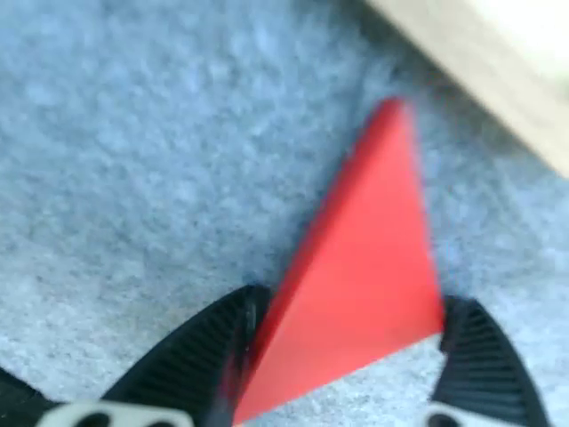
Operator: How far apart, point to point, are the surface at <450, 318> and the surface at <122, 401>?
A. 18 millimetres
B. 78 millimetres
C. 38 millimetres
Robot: B
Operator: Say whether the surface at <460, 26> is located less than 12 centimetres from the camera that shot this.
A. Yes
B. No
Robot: A
